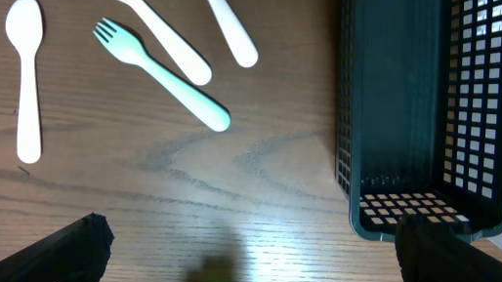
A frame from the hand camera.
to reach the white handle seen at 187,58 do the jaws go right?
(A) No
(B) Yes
A
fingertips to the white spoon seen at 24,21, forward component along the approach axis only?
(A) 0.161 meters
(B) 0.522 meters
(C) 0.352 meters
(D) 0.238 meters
D
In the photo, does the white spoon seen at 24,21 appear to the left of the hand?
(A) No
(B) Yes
B
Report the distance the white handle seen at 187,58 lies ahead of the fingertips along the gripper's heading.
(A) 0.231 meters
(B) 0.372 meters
A
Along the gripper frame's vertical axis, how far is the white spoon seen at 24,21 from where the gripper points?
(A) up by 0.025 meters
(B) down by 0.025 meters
A
